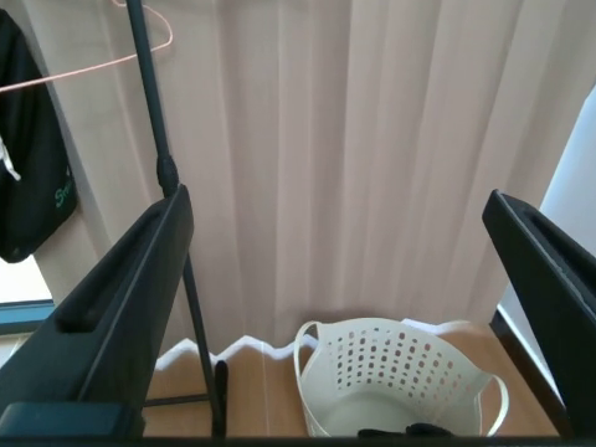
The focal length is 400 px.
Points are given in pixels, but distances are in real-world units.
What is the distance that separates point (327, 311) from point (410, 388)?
1.054 ft

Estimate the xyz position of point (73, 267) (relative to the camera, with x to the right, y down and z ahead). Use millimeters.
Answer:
(-571, 113, 1030)

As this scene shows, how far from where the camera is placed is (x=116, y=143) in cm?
86.1

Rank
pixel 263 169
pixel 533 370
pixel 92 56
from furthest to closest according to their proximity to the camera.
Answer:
pixel 533 370
pixel 263 169
pixel 92 56

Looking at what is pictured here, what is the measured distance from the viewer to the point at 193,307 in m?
0.817

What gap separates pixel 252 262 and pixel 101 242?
0.381 meters

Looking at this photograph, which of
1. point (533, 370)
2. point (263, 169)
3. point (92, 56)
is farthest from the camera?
point (533, 370)

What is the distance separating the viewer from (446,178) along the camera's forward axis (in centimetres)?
100.6

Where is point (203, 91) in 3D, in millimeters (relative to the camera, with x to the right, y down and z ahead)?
(-188, -261, 797)

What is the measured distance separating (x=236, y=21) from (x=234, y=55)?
0.198ft

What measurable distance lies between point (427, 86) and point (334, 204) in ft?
1.143

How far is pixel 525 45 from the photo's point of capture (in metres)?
0.813

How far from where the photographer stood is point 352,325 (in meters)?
1.005

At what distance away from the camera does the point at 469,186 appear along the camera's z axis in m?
1.034

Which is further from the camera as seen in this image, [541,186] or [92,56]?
[541,186]

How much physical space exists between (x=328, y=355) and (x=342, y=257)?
26.6 centimetres

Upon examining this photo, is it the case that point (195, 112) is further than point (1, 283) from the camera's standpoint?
No

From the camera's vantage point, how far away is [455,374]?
934 mm

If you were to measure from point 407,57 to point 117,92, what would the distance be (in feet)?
1.915

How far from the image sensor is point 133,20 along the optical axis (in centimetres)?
51.0

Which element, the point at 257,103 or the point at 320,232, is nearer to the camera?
the point at 257,103

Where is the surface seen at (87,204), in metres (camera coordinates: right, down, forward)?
(-0.484, -0.044, 0.930)

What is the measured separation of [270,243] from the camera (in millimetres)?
1046
